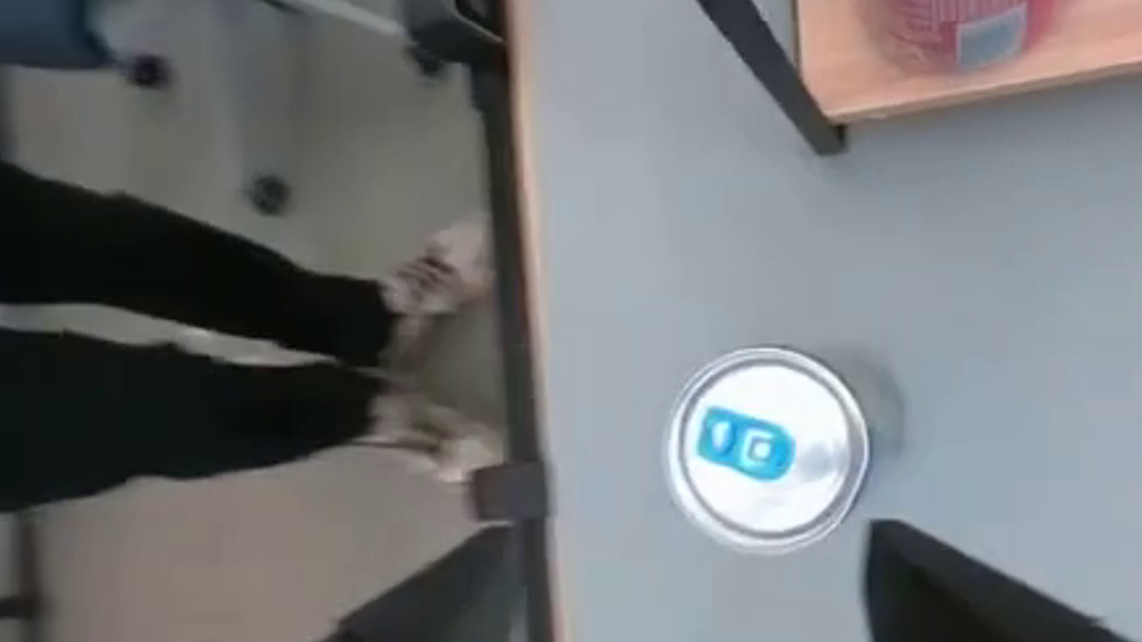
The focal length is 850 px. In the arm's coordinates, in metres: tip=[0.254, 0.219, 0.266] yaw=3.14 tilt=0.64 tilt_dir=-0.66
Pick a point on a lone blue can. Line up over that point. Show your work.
Lone blue can: pixel (768, 449)
Going straight down, the gripper lands at: (940, 471)
Error right in the picture ≈ -0.021 m
Error up in the picture ≈ 0.012 m
Picture right, in the arm's axes = (cos(yaw), sin(yaw)) = (cos(3.14), sin(3.14)) = (-1.000, 0.002)
Picture up, in the arm's axes = (-sin(yaw), cos(yaw)) = (-0.002, -1.000)
Move = error right × picture right + error up × picture up = -0.021 × (-1.000, 0.002) + 0.012 × (-0.002, -1.000) = (0.021, -0.012) m
Target = tip + move = (0.254, 0.219) + (0.021, -0.012) = (0.275, 0.207) m
Length of the move = √(0.021² + (-0.012)²) = 0.024 m
Lined up to begin with (within 0.02 m)? 0.024 ≥ 0.02, so no
